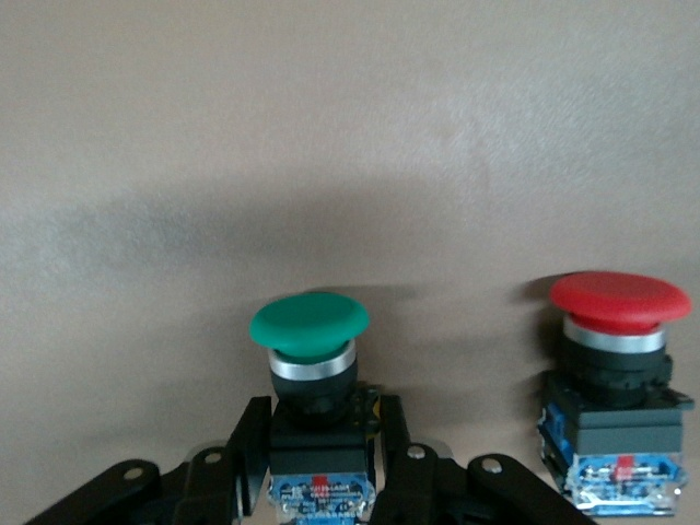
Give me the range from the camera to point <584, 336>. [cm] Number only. 13.6
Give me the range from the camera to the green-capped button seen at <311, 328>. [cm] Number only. 13.3
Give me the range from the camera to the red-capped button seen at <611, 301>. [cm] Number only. 13.2
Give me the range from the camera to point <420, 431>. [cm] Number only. 17.0
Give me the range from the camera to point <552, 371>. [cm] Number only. 15.8
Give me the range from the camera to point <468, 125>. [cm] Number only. 14.8
